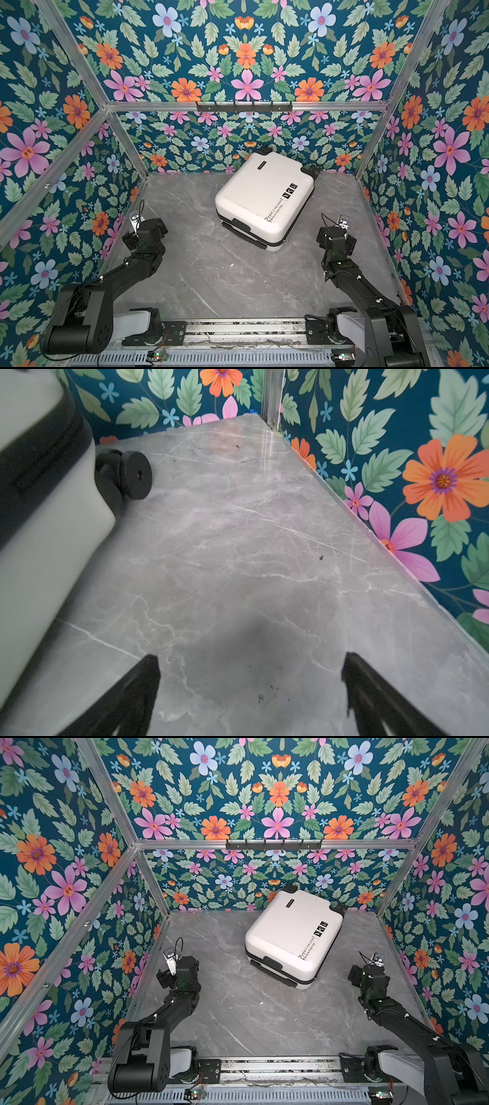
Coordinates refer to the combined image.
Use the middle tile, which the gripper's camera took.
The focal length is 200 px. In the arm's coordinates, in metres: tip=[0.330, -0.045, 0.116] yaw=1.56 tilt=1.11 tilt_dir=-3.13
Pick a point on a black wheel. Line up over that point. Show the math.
Black wheel: at (133, 475)
Where the gripper would land: (250, 686)
Offset right in the image ≈ -0.148 m
Offset up in the image ≈ 0.212 m
Image right, in the arm's axes = (cos(yaw), sin(yaw)) = (cos(1.56), sin(1.56)) = (0.011, 1.000)
Image up, in the arm's axes = (-sin(yaw), cos(yaw)) = (-1.000, 0.011)
Move = offset right * image right + offset up * image up = -0.148 * (0.011, 1.000) + 0.212 * (-1.000, 0.011) = (-0.214, -0.146) m
Goal = tip + move = (0.330, -0.045) + (-0.214, -0.146) = (0.116, -0.191) m
Length of the move = sqrt((-0.214)^2 + (-0.146)^2) = 0.259 m
Lined up already (within 0.02 m)? 0.259 >= 0.02, so no
